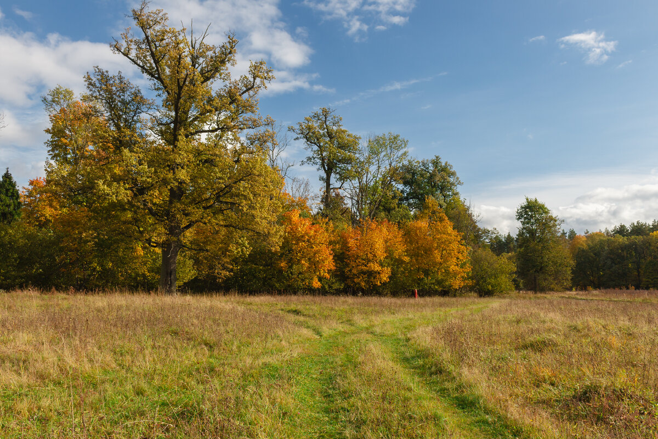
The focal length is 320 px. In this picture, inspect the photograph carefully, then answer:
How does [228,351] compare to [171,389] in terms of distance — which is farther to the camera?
[228,351]

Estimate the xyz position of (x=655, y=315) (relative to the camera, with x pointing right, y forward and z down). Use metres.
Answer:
(14.84, 14.62, 4.35)

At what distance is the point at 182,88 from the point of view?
1759cm

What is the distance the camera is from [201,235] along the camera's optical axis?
825 inches

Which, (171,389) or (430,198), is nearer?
(171,389)

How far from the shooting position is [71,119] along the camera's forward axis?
25.0 metres

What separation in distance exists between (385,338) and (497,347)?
3.63 meters

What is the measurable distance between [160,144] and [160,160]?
2213 millimetres

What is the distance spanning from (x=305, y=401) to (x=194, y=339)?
4.55m

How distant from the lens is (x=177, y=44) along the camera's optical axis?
17266mm

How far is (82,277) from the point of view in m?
23.9

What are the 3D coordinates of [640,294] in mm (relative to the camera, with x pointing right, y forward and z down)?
(35924, 37062, 8626)

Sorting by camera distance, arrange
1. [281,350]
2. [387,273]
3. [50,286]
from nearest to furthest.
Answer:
1. [281,350]
2. [50,286]
3. [387,273]

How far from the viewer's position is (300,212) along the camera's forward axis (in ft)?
107

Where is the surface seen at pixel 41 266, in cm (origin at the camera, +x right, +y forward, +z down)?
(-1967, 2200, 324)

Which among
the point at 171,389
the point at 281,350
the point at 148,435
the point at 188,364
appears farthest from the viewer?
the point at 281,350

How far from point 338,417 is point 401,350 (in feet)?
16.2

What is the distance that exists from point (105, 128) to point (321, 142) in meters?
23.2

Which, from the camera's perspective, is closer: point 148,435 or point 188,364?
point 148,435

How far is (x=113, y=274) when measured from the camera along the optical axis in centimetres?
2483

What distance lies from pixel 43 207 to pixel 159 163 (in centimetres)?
1597

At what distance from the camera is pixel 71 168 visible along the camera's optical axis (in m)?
16.3

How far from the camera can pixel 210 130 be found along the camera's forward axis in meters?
18.5
